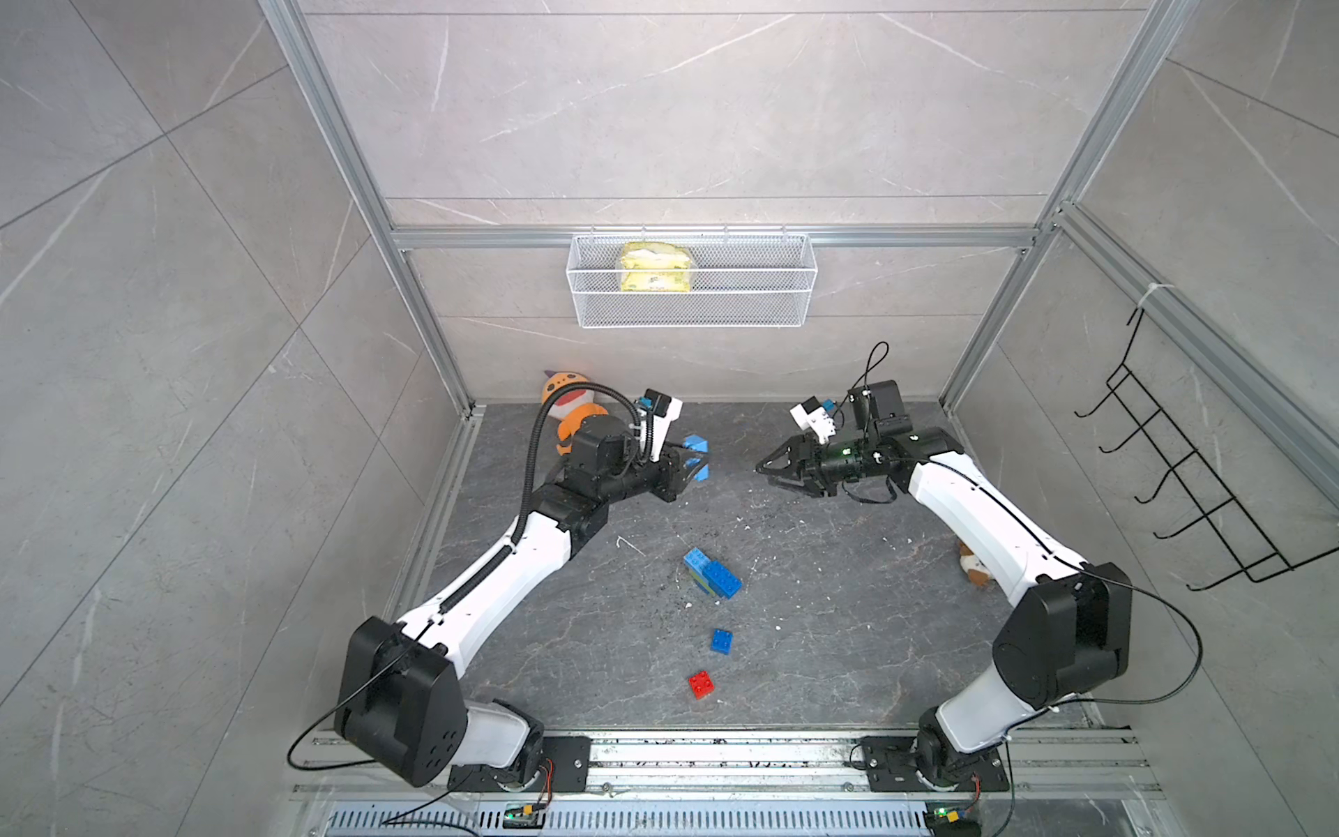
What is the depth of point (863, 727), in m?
0.799
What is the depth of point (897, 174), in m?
0.867
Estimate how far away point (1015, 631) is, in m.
0.472
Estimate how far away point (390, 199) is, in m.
0.901
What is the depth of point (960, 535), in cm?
55.2
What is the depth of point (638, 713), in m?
0.802
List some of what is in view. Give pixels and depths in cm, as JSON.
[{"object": "red 2x2 lego brick", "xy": [701, 683], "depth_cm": 81.2}, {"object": "blue 2x2 lego brick", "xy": [722, 642], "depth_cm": 84.9}, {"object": "white wire mesh basket", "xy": [643, 282], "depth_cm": 88.3}]
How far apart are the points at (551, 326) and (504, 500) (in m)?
0.384
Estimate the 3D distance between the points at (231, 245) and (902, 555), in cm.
114.0
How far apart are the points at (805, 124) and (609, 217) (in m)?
0.361
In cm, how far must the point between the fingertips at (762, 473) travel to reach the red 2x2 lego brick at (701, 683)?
35.0
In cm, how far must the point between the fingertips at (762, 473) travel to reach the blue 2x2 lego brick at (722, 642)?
29.4
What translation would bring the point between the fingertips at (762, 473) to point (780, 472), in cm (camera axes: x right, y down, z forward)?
1.7, -0.5, -5.5
